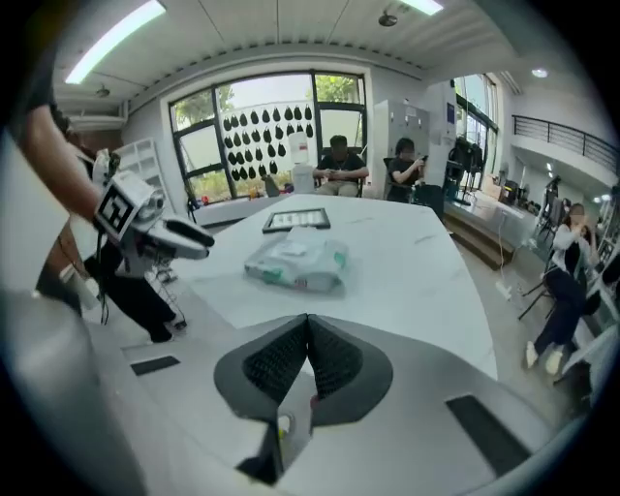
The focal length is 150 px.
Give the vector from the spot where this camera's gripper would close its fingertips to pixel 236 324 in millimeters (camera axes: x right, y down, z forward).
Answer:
(-100, 63, 77)

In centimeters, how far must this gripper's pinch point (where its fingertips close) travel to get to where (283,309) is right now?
11.4

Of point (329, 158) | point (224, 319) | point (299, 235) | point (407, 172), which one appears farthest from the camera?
point (329, 158)

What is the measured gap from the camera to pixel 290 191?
97.95 inches

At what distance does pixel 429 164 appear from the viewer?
1.987 meters

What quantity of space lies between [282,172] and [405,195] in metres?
2.069

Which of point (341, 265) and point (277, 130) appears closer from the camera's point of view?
point (341, 265)

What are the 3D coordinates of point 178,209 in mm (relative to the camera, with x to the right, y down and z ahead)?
(-2478, -656, 2146)

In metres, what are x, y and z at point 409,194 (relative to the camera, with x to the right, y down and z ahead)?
(1.200, -0.612, 1.520)

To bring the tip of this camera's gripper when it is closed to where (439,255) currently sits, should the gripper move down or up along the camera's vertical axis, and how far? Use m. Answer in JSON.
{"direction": "up", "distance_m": 0.028}

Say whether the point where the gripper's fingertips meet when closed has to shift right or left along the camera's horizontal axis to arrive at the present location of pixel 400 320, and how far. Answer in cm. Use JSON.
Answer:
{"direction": "right", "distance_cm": 13.4}

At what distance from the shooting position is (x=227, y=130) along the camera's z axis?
6.272 ft

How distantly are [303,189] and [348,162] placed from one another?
0.790 meters

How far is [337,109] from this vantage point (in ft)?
6.648

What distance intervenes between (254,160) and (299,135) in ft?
3.279

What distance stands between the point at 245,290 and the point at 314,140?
282.2cm

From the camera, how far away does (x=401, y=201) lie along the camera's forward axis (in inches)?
66.26

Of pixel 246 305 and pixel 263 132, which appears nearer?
pixel 246 305

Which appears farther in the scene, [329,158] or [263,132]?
[263,132]

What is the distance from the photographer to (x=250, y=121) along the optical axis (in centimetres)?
192.3

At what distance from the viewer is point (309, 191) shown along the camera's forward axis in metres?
2.187

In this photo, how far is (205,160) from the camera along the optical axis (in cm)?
212.0

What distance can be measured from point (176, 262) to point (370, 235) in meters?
0.546

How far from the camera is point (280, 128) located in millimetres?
2078

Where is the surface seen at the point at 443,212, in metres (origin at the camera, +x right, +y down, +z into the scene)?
(1.427, -0.344, 1.226)

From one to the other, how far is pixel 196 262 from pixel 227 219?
2.475 meters

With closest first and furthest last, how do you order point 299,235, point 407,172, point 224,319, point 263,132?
1. point 224,319
2. point 299,235
3. point 407,172
4. point 263,132
